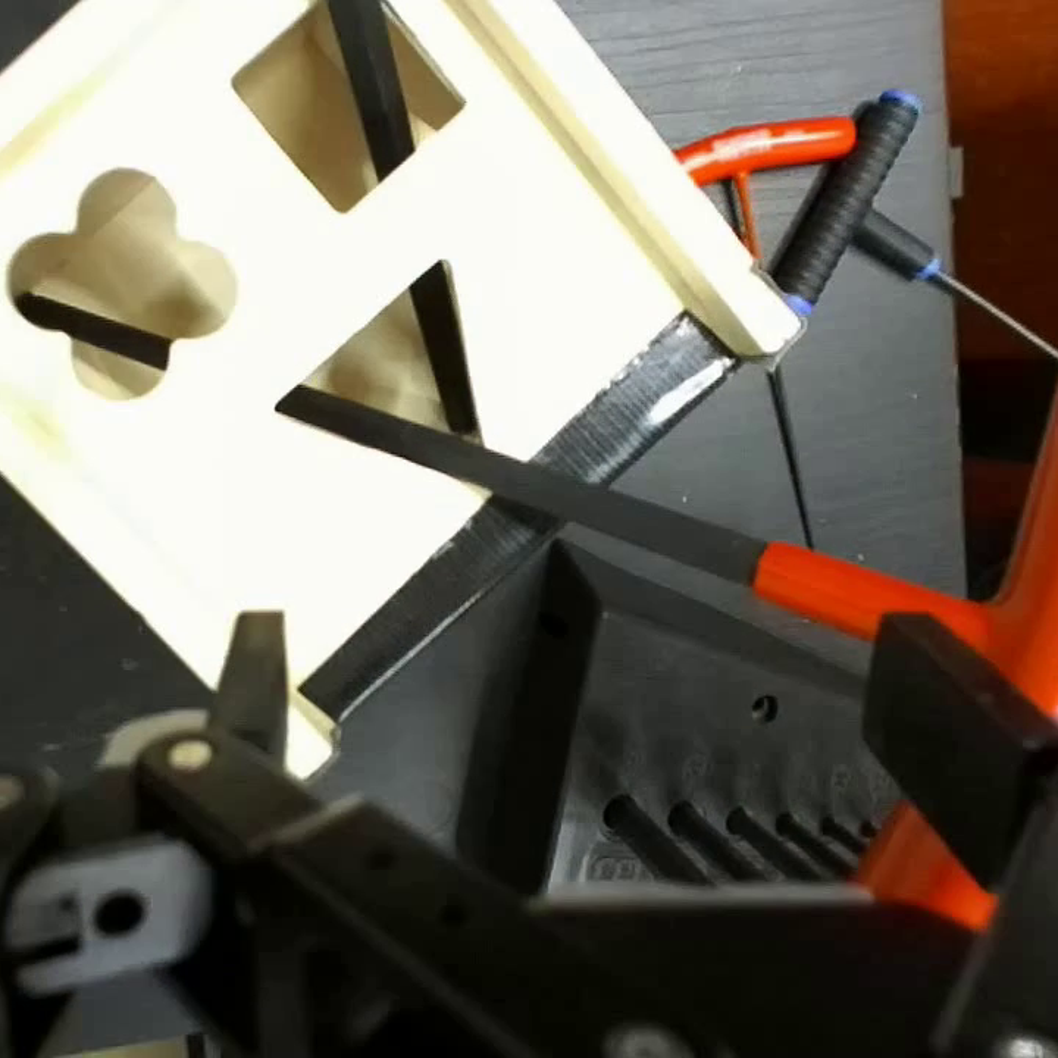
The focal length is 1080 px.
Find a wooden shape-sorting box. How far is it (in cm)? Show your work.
Position in the image: (146, 185)
Endpoints: (23, 494), (590, 51)
Span in pixels = sqrt((590 - 23)^2 + (494 - 51)^2) = 720 px
True span: about 13.7 cm
Distance from the camera = focal length * true span / span in pixels = 1080 * 13.7 / 720 = 20.6 cm
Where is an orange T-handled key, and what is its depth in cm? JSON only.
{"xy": [779, 144], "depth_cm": 34.4}
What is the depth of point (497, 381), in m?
0.22
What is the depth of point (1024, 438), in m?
0.82
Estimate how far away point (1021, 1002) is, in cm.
7.3
